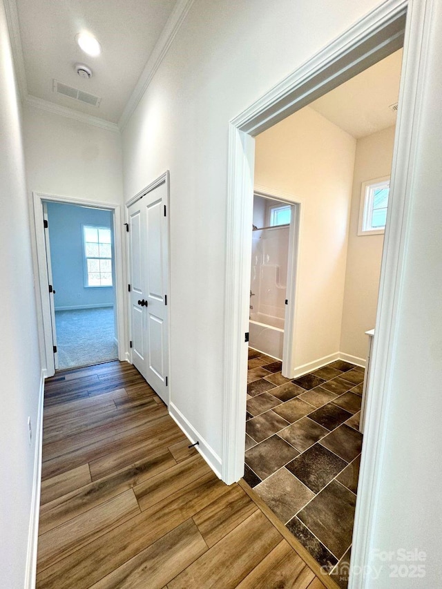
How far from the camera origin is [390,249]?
2.50 ft

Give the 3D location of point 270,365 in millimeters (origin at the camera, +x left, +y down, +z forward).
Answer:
(-705, 1016, 3393)

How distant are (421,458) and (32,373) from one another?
91.7 inches

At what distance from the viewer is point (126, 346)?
3457 millimetres

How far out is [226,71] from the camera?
1.36 meters

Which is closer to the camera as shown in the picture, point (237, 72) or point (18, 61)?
point (237, 72)

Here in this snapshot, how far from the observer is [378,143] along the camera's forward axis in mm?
3037

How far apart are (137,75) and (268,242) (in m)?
2.76

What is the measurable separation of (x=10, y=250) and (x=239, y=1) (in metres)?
1.74

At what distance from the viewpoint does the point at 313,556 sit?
1.17 meters

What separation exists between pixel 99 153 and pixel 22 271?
2.18 m

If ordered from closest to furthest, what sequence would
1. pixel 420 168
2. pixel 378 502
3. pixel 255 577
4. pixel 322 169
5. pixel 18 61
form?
pixel 420 168 → pixel 378 502 → pixel 255 577 → pixel 18 61 → pixel 322 169

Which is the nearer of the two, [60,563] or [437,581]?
[437,581]

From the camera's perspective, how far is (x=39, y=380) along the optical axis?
2438mm

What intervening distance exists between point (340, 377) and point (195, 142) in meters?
3.05

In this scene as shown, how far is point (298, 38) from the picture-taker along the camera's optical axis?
3.21 feet

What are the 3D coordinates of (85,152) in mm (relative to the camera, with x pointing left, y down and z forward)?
(1688, -1778, 2971)

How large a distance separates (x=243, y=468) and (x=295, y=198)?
258cm

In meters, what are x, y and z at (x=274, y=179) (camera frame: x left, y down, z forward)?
(-0.56, -1.20, 2.49)

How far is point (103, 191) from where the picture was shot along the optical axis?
10.2ft

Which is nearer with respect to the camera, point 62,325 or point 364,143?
point 364,143

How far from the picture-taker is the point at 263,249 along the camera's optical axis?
14.0 feet

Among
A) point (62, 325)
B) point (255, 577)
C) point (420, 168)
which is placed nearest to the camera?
point (420, 168)
